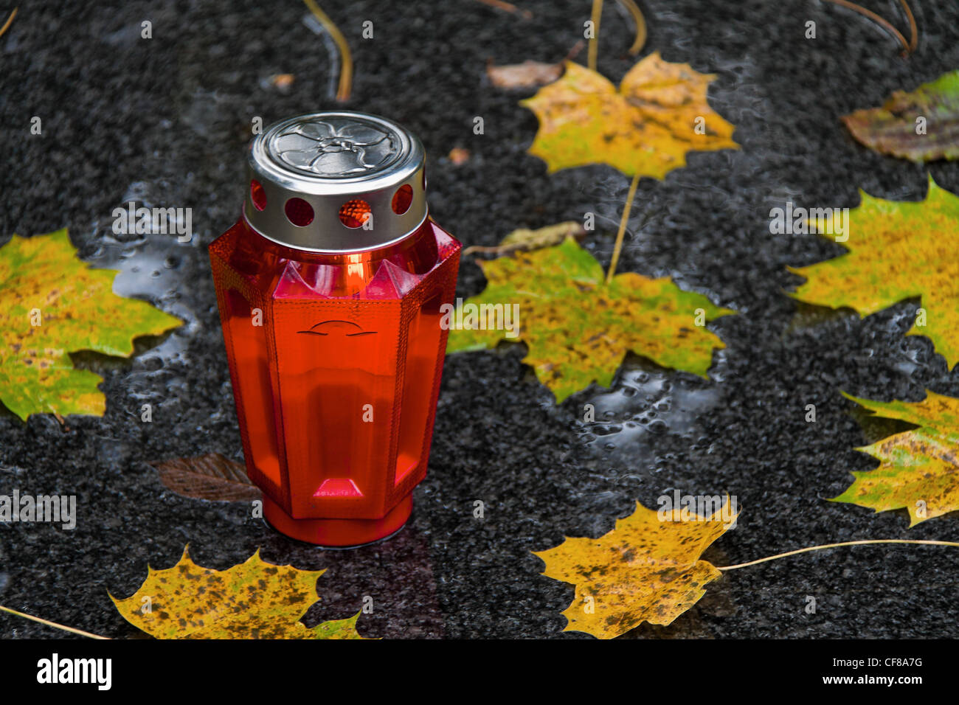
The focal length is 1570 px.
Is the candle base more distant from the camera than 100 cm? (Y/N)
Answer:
N
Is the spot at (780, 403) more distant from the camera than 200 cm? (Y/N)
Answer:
N
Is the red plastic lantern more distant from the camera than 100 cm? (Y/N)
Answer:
N
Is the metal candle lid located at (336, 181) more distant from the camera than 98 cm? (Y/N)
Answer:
N
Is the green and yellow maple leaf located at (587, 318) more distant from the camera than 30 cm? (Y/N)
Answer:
Y
